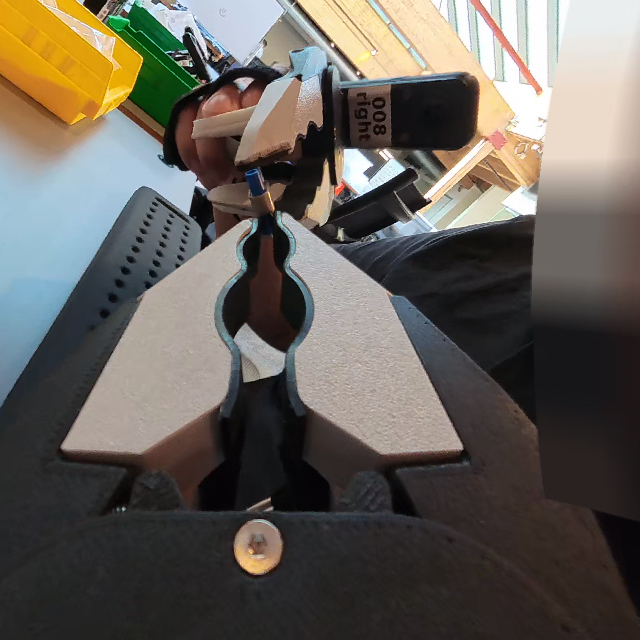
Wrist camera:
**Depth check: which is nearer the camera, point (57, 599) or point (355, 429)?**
point (57, 599)

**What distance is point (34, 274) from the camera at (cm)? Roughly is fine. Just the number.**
28

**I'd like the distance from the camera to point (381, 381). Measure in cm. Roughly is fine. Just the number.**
8

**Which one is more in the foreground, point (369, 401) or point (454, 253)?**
point (369, 401)

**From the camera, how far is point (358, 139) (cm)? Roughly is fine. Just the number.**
28

